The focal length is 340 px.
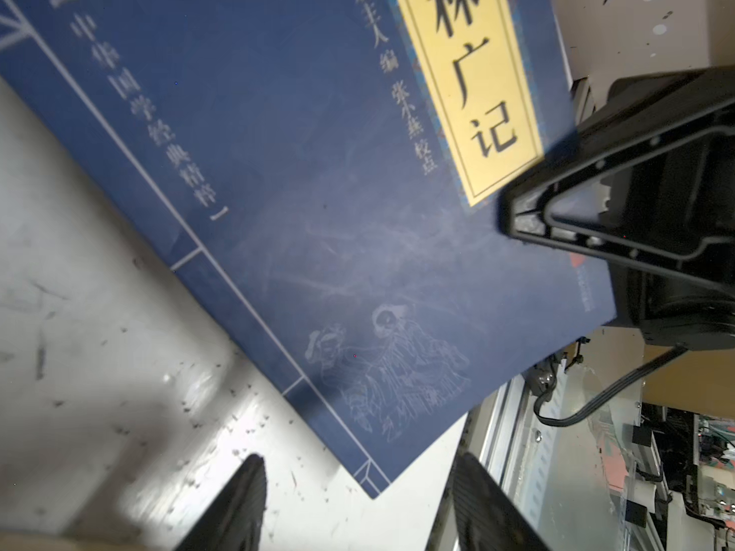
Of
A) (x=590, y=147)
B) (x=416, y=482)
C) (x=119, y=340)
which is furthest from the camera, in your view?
(x=416, y=482)

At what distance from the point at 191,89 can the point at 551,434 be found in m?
0.38

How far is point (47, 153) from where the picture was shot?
85mm

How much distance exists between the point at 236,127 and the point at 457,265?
82mm

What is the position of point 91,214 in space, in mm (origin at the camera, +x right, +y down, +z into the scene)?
(-76, -16, 91)

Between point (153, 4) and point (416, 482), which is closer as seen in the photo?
point (153, 4)

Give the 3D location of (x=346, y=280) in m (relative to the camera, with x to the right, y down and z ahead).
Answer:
(-0.007, 0.002, 0.110)

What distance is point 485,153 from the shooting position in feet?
0.38

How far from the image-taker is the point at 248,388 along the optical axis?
0.12 meters

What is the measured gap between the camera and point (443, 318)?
0.13m

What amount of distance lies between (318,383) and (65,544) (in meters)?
0.07

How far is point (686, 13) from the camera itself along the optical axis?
0.38 m

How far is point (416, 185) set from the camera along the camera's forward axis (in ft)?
0.36

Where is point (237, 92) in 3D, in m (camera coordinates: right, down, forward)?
(-0.033, -0.043, 0.084)

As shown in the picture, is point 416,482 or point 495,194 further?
point 416,482

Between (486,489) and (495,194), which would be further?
(495,194)

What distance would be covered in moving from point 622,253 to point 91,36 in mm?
167

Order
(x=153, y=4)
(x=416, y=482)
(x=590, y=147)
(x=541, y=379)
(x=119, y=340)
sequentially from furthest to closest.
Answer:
1. (x=541, y=379)
2. (x=416, y=482)
3. (x=590, y=147)
4. (x=119, y=340)
5. (x=153, y=4)

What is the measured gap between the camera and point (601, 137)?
11.8 centimetres

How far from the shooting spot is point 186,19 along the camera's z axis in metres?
0.08

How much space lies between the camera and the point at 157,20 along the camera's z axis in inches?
2.94

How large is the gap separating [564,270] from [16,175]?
177 mm
